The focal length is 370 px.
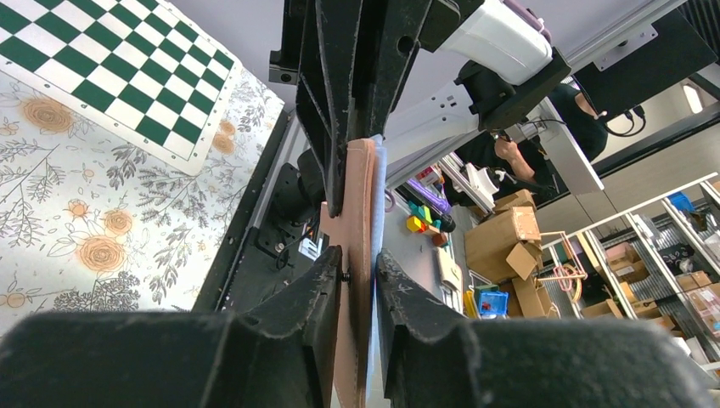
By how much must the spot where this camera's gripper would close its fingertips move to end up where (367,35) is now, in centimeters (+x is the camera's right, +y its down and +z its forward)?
(0.5, -9.5, 1.1)

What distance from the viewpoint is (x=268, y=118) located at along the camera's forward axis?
0.706 metres

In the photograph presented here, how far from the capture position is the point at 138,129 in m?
0.477

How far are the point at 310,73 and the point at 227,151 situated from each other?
43.5cm

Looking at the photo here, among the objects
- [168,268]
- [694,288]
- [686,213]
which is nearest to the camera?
[168,268]

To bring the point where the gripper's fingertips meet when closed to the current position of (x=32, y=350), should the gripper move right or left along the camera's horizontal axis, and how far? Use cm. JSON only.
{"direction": "left", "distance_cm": 2.7}

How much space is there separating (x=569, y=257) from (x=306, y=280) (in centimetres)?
456.0

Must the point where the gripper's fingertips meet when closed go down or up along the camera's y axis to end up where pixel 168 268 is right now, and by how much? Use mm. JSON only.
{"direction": "down", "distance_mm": 51}

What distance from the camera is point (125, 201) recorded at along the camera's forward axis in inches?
16.50

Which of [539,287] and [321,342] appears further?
[539,287]

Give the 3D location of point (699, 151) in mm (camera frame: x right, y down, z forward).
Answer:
(3555, -592, 3805)

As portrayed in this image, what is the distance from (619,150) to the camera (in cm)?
431.1

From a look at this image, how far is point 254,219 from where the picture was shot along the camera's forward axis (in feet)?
1.801

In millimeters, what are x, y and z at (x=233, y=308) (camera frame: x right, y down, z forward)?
(-159, 126, 453)

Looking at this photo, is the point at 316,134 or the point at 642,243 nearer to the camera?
the point at 316,134

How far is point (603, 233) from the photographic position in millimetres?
4097

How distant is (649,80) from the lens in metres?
0.775

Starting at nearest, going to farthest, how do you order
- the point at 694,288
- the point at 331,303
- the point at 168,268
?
the point at 331,303 → the point at 168,268 → the point at 694,288

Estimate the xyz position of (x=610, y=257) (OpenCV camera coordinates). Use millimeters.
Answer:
(2650, 524, 3859)

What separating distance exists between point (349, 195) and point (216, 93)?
567mm

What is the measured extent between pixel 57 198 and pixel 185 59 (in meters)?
0.341

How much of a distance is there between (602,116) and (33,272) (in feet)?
3.364

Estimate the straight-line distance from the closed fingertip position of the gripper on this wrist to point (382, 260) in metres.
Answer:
0.027

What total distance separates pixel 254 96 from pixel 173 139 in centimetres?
23.4

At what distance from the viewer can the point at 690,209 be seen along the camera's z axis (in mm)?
3559

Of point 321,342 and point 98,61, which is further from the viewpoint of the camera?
point 98,61

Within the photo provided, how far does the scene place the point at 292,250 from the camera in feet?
1.872
